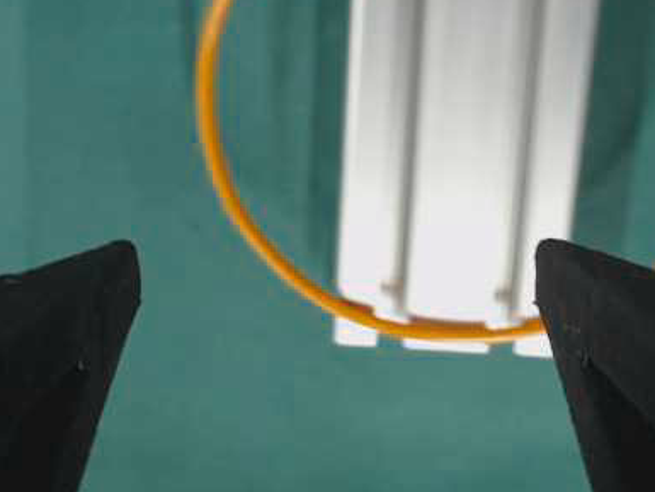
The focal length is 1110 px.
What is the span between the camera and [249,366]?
345mm

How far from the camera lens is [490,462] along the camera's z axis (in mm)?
359

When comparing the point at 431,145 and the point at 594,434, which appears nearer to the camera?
the point at 594,434

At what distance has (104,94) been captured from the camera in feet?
0.998

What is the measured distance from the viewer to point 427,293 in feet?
0.983

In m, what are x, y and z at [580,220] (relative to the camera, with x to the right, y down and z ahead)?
(0.074, -0.007, 0.322)

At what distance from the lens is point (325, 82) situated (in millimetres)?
301

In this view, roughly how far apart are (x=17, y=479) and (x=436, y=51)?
0.174m

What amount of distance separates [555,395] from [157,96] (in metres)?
0.154

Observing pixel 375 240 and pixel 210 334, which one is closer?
pixel 375 240

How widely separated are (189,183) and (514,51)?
0.333 feet

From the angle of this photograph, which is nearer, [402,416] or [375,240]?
[375,240]

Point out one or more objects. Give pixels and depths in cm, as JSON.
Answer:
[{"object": "rubber", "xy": [215, 138], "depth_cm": 29.0}]

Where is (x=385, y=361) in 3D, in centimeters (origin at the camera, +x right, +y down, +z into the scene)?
(1.8, 3.6, 34.5)

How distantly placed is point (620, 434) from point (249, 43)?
0.623 feet

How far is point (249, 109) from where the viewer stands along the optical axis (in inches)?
11.98

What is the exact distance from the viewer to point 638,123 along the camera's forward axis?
0.310 m

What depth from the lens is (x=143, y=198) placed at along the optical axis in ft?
1.043
